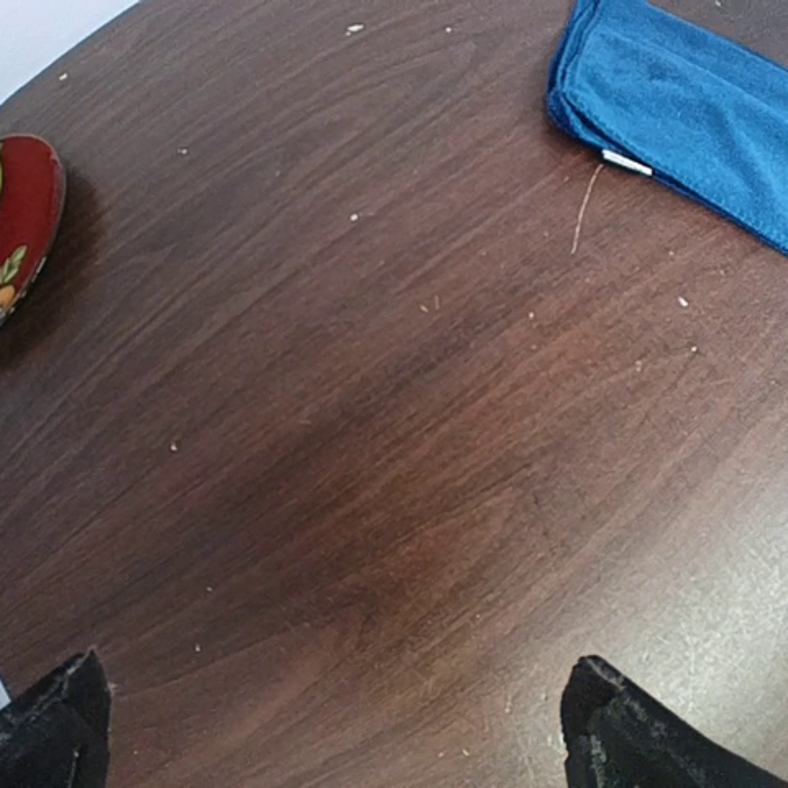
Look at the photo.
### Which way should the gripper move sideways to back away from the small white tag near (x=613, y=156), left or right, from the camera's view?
left

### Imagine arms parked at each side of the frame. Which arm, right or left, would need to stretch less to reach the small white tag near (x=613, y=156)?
right

